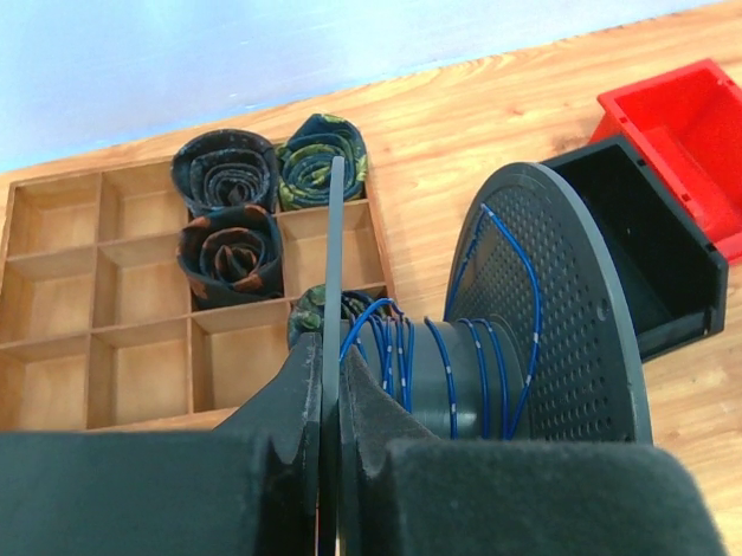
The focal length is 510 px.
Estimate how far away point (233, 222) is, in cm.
44.6
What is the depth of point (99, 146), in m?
0.570
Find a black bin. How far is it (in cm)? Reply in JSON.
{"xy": [671, 266], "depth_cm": 42.8}
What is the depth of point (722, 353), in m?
0.434
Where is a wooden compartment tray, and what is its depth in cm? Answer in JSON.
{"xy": [110, 360], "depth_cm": 44.9}
